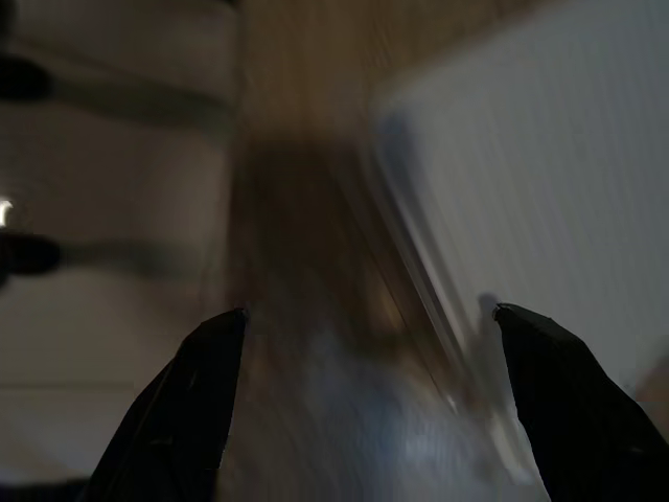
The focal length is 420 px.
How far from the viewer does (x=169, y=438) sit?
0.225ft

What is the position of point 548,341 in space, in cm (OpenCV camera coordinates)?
(4.3, 2.0, 8.6)

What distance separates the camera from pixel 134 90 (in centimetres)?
76.3

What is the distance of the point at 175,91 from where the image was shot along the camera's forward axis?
2.571 ft

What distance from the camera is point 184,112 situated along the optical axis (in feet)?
2.588

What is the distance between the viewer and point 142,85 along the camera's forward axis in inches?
30.22

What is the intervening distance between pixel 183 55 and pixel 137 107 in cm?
12.9

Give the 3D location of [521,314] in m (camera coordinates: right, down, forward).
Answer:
(0.044, 0.017, 0.102)

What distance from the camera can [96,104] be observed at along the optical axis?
2.436 ft

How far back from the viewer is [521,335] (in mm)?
98

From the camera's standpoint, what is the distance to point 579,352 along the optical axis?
0.082m

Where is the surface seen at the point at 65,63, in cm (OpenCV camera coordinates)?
(-46.2, -31.0, 72.3)

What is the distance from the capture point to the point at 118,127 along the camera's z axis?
0.756 m
